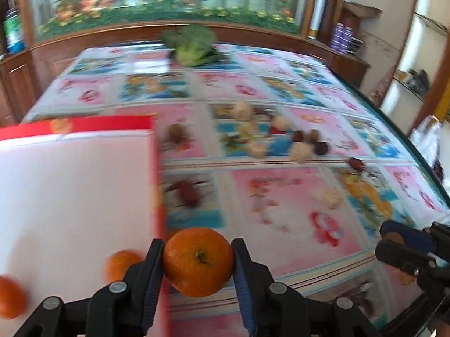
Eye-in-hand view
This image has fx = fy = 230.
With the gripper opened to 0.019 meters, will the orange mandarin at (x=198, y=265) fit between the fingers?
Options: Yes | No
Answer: No
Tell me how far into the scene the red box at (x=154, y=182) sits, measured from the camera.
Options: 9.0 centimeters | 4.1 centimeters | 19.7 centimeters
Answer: 19.7 centimeters
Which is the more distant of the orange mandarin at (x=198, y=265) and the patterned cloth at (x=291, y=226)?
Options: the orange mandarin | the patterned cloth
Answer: the patterned cloth
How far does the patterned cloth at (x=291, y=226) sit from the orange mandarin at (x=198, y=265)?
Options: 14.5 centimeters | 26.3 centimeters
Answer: 14.5 centimeters
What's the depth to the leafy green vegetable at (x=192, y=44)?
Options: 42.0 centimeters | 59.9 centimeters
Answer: 42.0 centimeters
